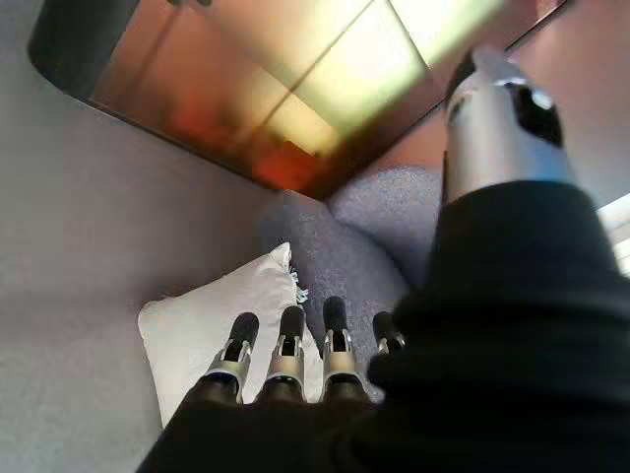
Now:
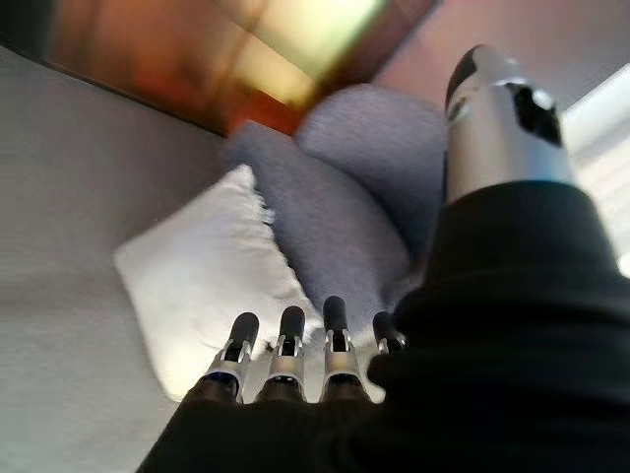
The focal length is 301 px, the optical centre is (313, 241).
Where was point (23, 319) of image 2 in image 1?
[41, 395]
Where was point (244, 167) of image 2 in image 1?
[285, 245]
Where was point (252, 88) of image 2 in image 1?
[284, 138]
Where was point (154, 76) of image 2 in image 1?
[192, 121]
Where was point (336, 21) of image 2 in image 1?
[374, 86]
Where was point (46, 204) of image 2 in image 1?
[75, 259]
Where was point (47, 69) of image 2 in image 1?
[88, 107]
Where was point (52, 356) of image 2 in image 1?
[67, 438]
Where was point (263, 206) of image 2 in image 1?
[298, 287]
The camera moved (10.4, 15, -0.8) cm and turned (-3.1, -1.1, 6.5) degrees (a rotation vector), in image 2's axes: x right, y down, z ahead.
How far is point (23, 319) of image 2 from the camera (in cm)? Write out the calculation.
Match in image 1: (41, 395)
Lens distortion: small
Without the rotation = (41, 395) rotated by (3.1, 1.1, -6.5) degrees = (76, 401)
Parallax in y = 401 - 319 = 82 px
Pixels from centre = 401 - 241 = 160 px
Depth = (focal length * move down - pixels from centre * move ahead) / parallax = (301 * 15 - 160 * (-0.8)) / 82 = (4515 - (-128)) / 82 = 4643 / 82 = 56.6 cm
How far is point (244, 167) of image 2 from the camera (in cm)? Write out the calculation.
Match in image 1: (285, 245)
Lens distortion: small
Without the rotation = (285, 245) rotated by (3.1, 1.1, -6.5) degrees = (291, 232)
Parallax in y = 232 - 167 = 65 px
Pixels from centre = 232 - 241 = -9 px
Depth = (focal length * move down - pixels from centre * move ahead) / parallax = (301 * 15 - (-9) * (-0.8)) / 65 = (4515 - 7.2) / 65 = 4507.8 / 65 = 69.4 cm
